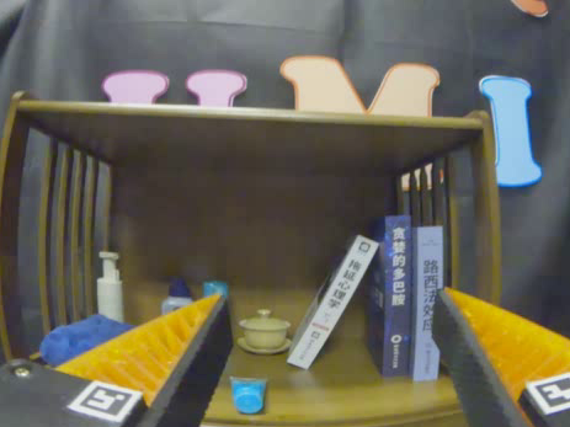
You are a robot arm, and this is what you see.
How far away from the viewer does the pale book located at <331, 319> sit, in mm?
551
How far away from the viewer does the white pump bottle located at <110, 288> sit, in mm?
610
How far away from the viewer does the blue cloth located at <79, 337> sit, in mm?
472
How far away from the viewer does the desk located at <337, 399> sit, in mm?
452
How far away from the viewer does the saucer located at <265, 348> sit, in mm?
617
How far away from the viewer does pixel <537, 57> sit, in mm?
840
